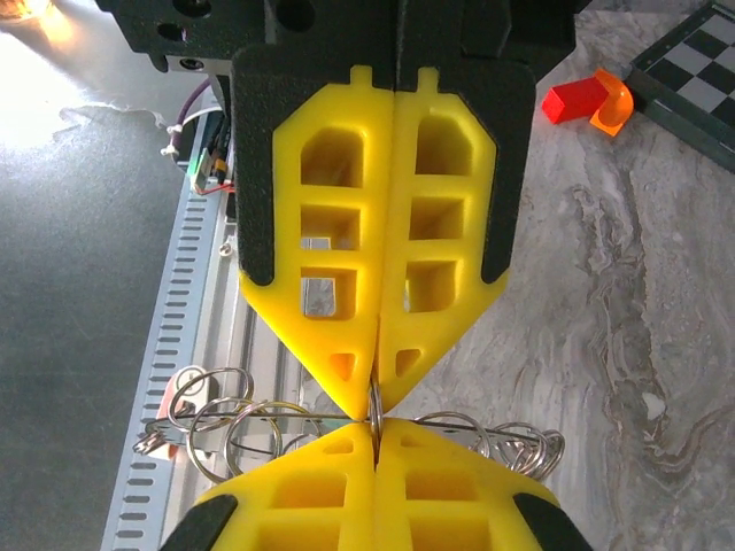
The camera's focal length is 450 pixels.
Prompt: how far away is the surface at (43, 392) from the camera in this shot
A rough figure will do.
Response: about 35 cm

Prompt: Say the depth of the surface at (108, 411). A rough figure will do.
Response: about 35 cm

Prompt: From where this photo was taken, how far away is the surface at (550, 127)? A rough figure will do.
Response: about 50 cm

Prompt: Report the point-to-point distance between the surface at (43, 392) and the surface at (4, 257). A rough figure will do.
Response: about 14 cm

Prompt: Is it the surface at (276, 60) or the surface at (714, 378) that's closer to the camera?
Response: the surface at (276, 60)

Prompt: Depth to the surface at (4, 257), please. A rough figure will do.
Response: about 40 cm

